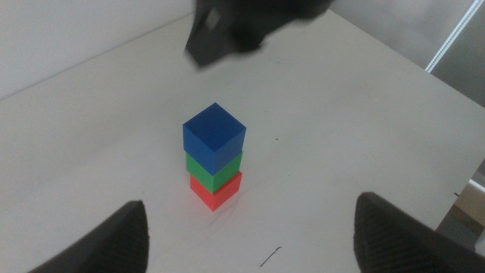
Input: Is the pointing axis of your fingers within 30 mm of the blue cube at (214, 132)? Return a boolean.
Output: false
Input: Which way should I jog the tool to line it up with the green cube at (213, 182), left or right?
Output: left
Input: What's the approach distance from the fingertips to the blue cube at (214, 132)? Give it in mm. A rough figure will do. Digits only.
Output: 253
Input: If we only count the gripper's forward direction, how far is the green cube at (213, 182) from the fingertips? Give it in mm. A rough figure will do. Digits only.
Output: 270
